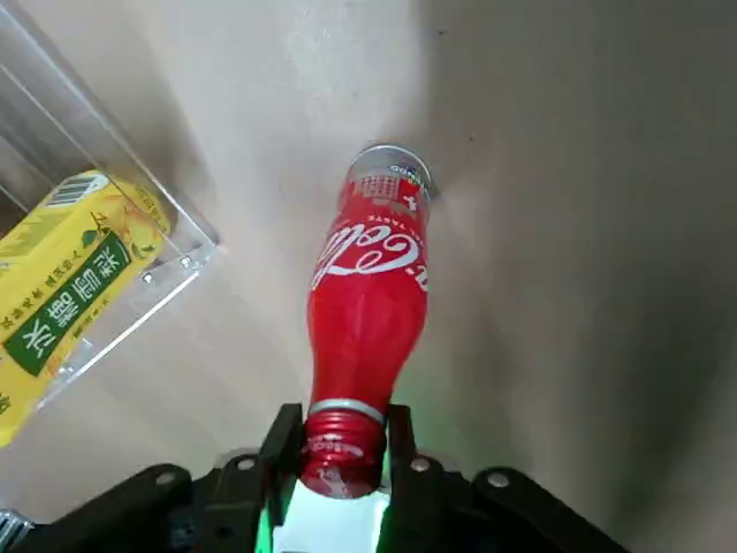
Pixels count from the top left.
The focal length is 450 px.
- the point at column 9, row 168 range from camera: 30.5 cm
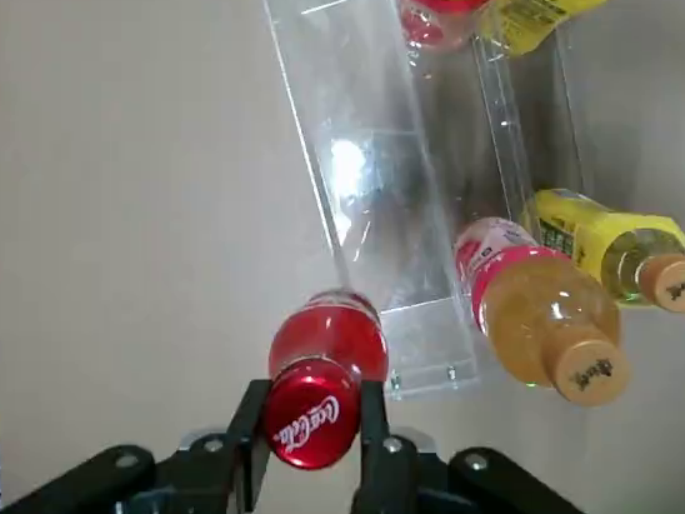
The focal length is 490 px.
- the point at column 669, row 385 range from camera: 49.3 cm
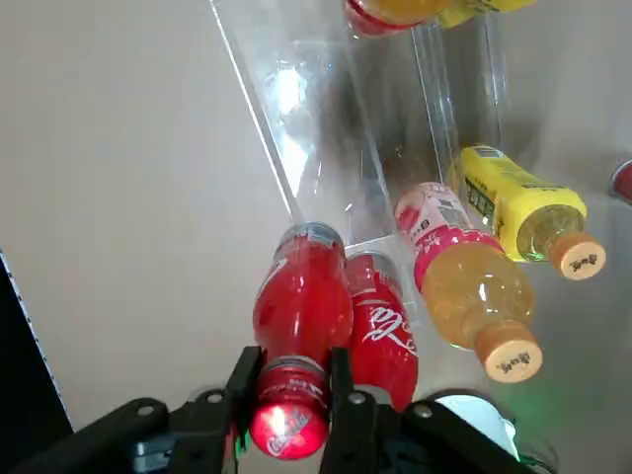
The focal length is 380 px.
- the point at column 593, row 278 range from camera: 50.9 cm
